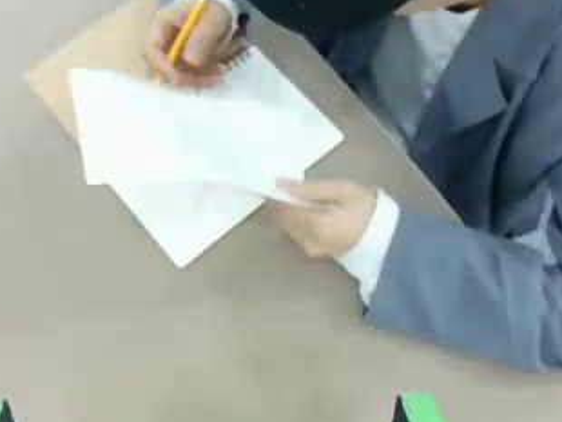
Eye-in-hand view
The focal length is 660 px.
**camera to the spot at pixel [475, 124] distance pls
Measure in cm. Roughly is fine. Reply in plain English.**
The range from the camera to the spot at pixel [475, 124] is 60cm.

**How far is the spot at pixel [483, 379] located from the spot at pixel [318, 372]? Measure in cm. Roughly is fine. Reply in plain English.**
The distance from the spot at pixel [483, 379] to the spot at pixel [318, 372] is 15cm.

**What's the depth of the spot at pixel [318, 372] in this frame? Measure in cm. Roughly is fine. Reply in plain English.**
The depth of the spot at pixel [318, 372] is 58cm.

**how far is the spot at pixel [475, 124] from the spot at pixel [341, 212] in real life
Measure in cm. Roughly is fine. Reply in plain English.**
Straight-line distance, the spot at pixel [341, 212] to the spot at pixel [475, 124]: 17cm.

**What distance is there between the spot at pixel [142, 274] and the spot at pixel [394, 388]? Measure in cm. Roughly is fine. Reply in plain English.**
The vector from the spot at pixel [142, 274] to the spot at pixel [394, 388] has a length of 25cm.

